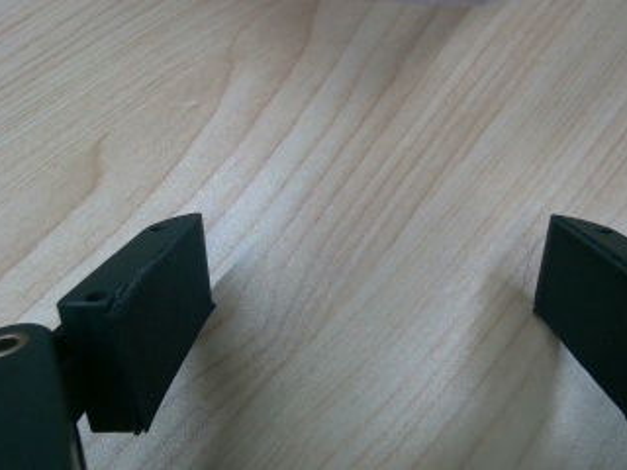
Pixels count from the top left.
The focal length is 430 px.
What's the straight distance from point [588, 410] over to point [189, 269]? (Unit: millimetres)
91 mm.

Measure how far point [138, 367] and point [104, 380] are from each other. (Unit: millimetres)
5 mm.

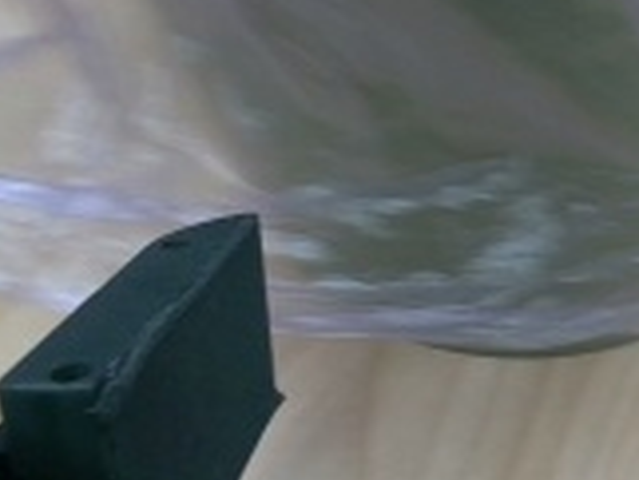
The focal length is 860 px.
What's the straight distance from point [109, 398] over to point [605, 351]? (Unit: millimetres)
156 mm.

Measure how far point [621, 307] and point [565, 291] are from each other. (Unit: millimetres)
14 mm.

